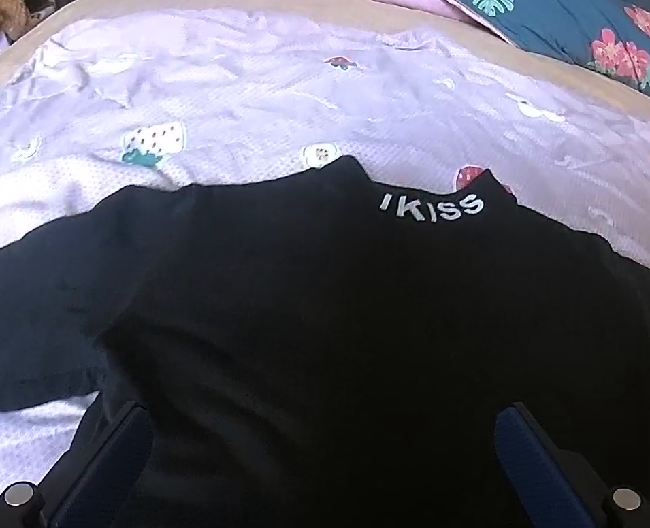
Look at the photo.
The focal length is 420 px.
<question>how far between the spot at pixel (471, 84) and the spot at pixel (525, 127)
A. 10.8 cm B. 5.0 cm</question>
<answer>A. 10.8 cm</answer>
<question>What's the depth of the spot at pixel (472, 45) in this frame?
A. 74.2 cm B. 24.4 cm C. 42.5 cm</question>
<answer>A. 74.2 cm</answer>
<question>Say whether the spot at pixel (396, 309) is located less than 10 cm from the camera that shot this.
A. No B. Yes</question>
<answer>A. No</answer>
